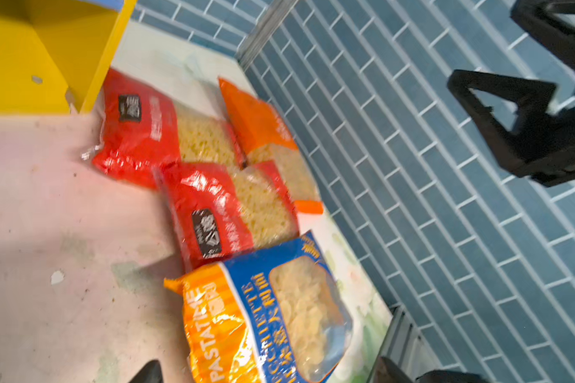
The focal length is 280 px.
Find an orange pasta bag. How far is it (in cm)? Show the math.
Location: (264, 137)
Edge pixels: (235, 85), (305, 212)
Apparent span = sqrt((305 - 235)^2 + (212 - 85)^2) = 145 px
True span ≈ 26.6 cm
Distance = focal length * true span / apparent span = 280 * 26.6 / 145 = 51.4 cm
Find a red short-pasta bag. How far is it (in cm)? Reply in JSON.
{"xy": [156, 133], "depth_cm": 34.2}
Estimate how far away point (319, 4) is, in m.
0.67
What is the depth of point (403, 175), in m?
0.63
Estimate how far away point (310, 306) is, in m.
0.34
